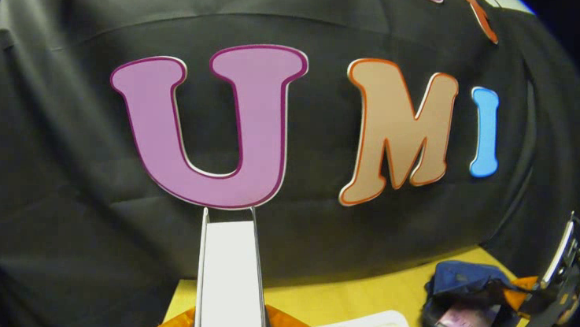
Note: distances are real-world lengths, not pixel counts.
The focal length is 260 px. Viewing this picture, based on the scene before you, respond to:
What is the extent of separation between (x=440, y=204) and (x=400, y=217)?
0.521 feet

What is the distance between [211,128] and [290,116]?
130 mm

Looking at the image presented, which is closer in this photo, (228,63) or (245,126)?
(228,63)

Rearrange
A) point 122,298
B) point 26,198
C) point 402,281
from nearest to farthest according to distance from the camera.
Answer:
1. point 26,198
2. point 122,298
3. point 402,281

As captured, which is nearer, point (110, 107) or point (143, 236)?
point (110, 107)

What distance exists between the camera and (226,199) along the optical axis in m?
0.43

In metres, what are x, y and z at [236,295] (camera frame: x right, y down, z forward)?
(-0.026, 0.081, 0.117)

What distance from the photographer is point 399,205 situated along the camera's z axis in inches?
21.57

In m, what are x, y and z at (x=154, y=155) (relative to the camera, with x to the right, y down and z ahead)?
(-0.229, -0.021, 0.387)

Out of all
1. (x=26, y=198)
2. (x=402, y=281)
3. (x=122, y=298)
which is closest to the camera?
(x=26, y=198)

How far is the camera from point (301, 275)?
23.07 inches

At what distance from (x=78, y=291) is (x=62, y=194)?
0.27 m

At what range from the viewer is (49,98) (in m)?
0.28

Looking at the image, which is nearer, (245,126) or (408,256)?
(245,126)

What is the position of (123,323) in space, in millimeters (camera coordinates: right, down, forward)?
(-406, 462, 414)

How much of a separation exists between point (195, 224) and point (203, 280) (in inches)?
14.85

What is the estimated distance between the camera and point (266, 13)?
1.149 feet

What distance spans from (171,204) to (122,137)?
174 mm

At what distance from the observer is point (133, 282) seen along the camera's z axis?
0.46m

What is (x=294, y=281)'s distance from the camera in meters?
0.60

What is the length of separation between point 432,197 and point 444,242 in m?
0.26

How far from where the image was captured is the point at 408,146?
48.9cm

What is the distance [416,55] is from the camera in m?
0.44
